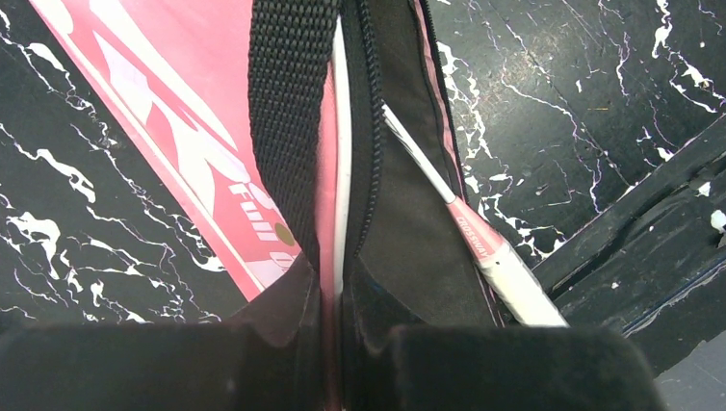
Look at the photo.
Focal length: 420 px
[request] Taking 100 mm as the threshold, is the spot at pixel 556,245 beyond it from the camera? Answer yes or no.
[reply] yes
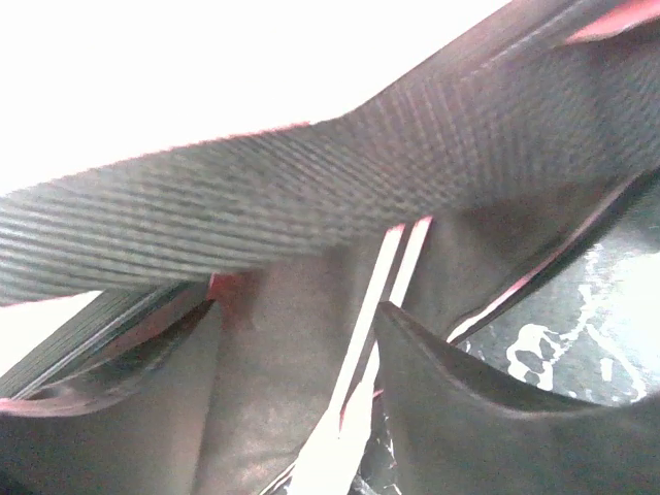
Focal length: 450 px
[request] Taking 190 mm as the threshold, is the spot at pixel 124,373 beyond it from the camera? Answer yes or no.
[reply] no
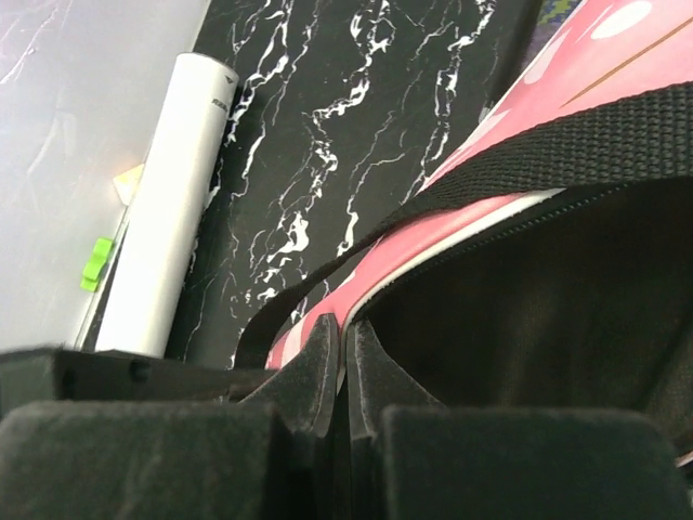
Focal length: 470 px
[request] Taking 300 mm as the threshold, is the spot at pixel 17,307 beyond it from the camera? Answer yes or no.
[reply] yes
